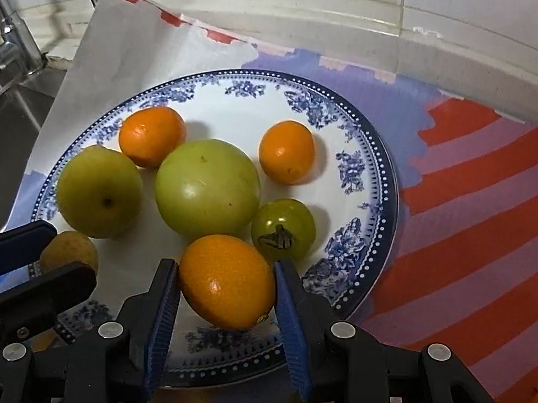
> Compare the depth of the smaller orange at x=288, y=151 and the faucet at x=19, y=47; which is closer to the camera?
The smaller orange.
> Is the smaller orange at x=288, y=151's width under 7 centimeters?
Yes.
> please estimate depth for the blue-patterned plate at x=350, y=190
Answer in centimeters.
16.4 centimeters.
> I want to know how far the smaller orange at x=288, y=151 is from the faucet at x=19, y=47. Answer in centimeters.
45.9 centimeters.
